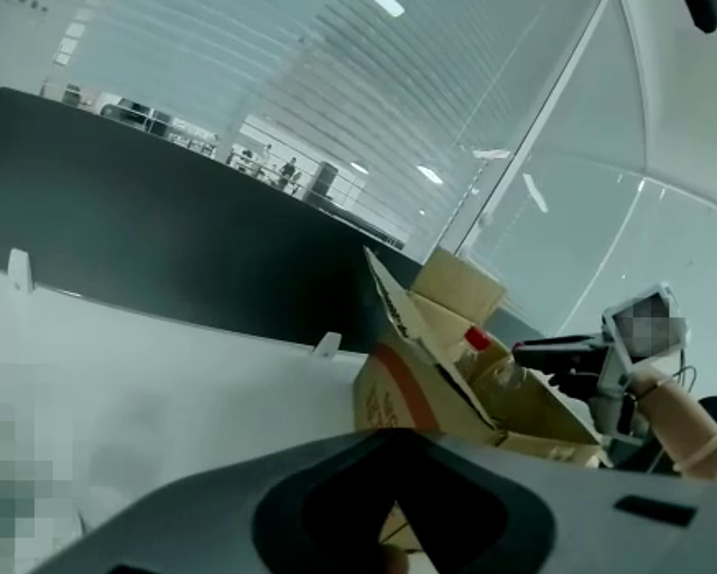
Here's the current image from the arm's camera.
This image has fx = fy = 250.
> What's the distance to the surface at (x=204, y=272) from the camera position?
34.6 cm or so.
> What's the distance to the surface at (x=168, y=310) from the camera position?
34.5 cm or so.
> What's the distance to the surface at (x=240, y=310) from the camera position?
39.7 cm or so.
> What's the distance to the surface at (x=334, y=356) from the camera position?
50.7 cm or so.
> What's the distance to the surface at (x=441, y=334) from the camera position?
43.0 cm or so.
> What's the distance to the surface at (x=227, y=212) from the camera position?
32.3 cm or so.
